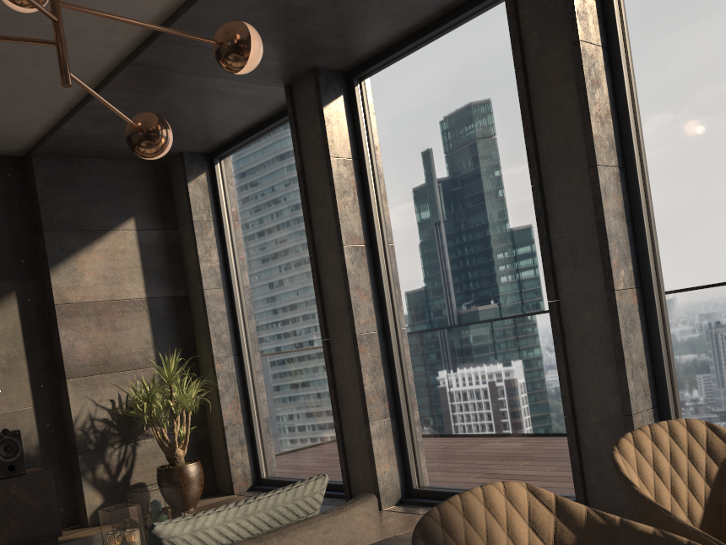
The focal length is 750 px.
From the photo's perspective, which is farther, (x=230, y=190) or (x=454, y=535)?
(x=230, y=190)

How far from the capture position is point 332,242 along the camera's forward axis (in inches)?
204

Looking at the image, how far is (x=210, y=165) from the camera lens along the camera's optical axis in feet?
22.1

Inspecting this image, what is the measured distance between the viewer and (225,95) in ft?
17.9

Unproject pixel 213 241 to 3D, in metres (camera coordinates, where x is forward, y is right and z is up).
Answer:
(6.62, -1.32, 0.27)

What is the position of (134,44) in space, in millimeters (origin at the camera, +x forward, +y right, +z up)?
(4532, -1336, 1322)

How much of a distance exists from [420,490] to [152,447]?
2542mm

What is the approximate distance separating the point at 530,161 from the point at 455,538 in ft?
9.85

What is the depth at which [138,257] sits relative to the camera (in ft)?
21.3

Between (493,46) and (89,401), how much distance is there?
4064mm

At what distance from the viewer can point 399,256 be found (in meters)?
5.09

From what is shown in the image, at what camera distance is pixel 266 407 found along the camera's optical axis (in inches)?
251

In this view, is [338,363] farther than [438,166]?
Yes

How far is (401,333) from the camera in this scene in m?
5.10

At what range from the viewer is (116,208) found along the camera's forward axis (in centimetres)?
645

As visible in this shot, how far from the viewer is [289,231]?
236 inches

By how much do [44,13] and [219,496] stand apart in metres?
4.84

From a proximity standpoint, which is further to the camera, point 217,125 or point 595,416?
point 217,125

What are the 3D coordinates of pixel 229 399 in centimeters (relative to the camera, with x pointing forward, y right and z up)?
(643, -117, -110)

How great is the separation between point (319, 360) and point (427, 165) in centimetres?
181

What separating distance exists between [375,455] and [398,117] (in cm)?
224

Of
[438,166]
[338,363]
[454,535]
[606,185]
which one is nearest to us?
[454,535]

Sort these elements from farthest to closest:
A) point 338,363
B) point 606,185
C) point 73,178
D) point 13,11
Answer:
point 73,178
point 338,363
point 13,11
point 606,185
